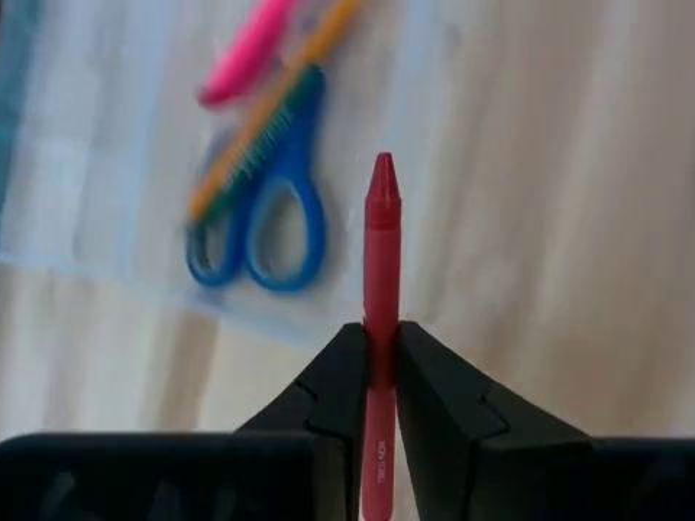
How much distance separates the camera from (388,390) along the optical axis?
9.6 centimetres

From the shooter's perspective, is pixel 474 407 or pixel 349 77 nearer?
pixel 474 407

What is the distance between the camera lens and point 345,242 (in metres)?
0.19

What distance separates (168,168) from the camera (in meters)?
0.24

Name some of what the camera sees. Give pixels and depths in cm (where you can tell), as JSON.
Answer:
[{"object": "red crayon", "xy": [380, 246]}, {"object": "orange pencil", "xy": [283, 102], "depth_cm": 18.9}, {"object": "pink marker", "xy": [246, 51], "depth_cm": 19.8}]

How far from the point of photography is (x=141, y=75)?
0.856 feet

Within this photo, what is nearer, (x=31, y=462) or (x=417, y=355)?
(x=31, y=462)

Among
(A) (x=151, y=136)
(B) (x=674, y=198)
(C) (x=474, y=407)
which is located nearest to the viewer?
(C) (x=474, y=407)

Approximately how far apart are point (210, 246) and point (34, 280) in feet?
0.58

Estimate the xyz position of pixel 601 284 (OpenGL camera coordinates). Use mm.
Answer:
(77, -7, -143)

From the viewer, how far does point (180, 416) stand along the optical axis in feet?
0.75

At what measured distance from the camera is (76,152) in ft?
0.95

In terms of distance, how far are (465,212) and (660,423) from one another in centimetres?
8.6

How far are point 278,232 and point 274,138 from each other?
38mm

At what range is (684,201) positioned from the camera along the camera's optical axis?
134 mm

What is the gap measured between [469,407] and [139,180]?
23.9cm

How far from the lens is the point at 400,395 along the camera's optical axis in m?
0.09

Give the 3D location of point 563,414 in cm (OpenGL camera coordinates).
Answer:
(6.8, -4.8, -14.6)
